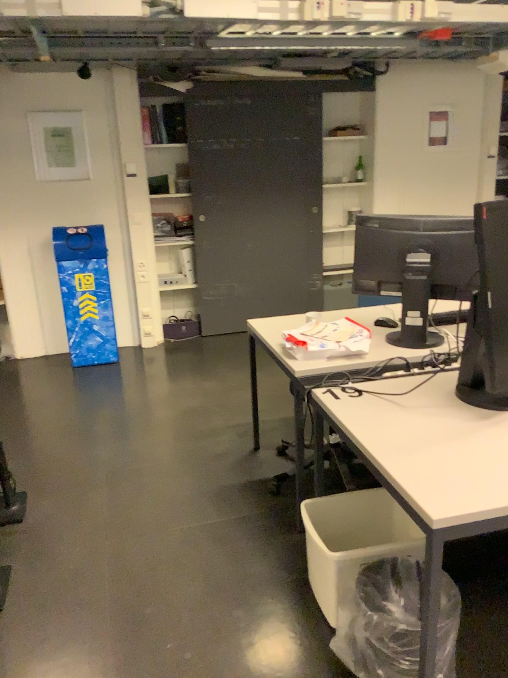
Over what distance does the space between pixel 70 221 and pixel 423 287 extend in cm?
324

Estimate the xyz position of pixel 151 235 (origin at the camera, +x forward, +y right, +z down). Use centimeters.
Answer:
(481, -86, -87)

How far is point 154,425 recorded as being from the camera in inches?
137

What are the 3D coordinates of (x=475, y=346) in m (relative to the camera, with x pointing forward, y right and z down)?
(1.78, 0.68, 0.02)

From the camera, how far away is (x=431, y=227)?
238 centimetres

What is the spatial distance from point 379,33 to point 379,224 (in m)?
1.32

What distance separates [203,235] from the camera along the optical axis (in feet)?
16.2

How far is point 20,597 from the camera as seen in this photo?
7.01 ft

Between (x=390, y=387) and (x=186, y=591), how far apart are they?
105 cm

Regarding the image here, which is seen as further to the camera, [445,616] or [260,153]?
[260,153]

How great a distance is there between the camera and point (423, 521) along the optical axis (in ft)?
4.24

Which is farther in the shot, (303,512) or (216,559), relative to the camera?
(216,559)

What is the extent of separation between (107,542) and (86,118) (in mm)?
3323

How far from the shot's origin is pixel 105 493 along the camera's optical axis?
277 centimetres

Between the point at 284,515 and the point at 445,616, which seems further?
the point at 284,515

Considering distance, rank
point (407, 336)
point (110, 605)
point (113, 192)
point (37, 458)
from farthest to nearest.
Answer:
1. point (113, 192)
2. point (37, 458)
3. point (407, 336)
4. point (110, 605)

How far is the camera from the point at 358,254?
2.53 metres

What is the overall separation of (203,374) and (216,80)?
2.38m

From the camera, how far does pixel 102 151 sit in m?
4.53

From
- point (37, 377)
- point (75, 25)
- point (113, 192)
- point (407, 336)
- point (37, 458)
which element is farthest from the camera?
point (113, 192)

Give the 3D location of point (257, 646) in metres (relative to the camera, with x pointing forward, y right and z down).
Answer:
(1.86, 0.01, 0.99)

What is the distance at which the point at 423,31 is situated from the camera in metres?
3.07

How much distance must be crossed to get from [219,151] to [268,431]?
2560 millimetres
